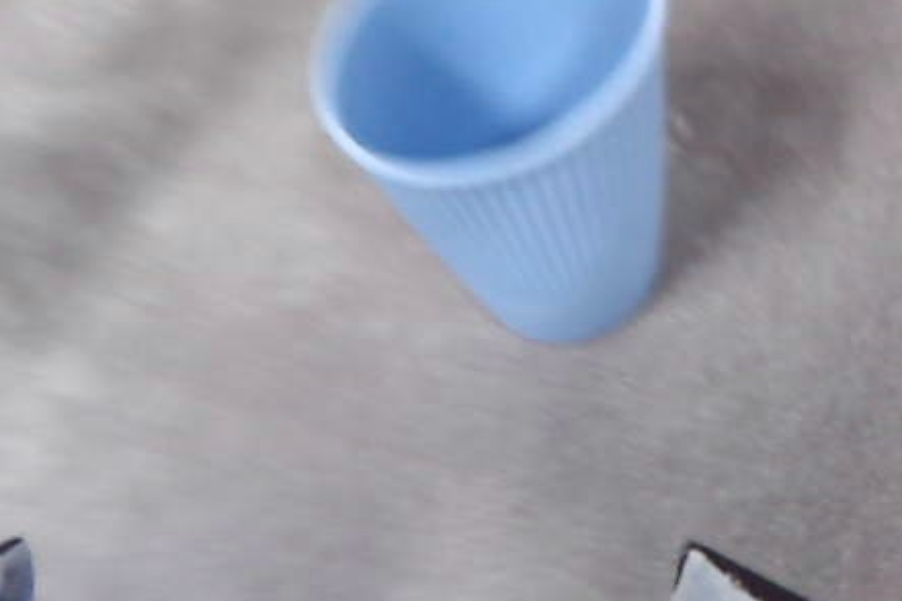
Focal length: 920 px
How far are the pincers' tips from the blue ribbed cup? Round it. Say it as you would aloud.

eighteen centimetres

